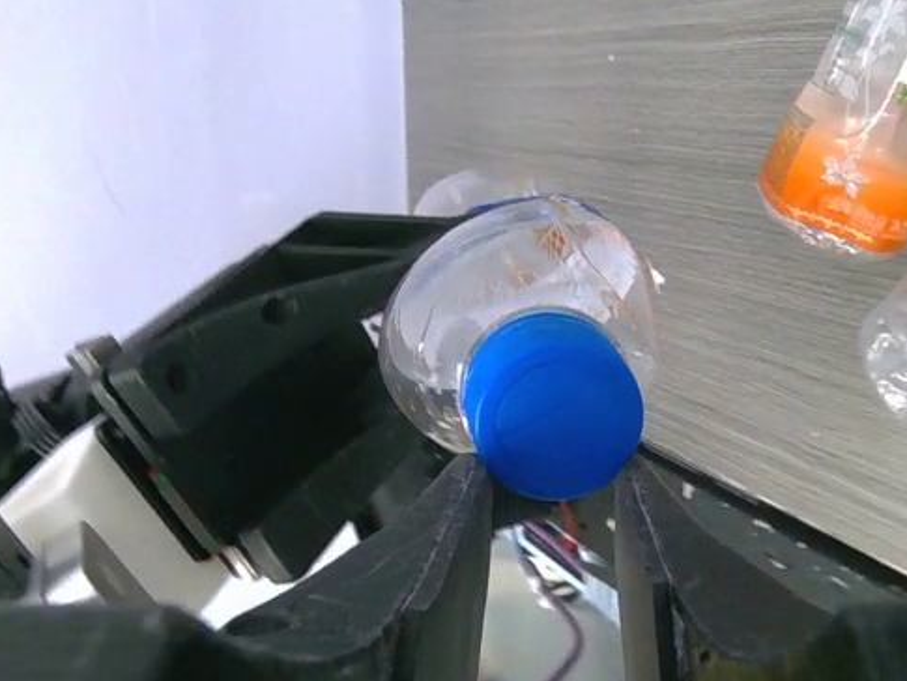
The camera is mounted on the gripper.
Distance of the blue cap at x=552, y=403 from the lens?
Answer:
The camera is 13.3 centimetres from the blue cap at x=552, y=403.
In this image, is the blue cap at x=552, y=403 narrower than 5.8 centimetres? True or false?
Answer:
true
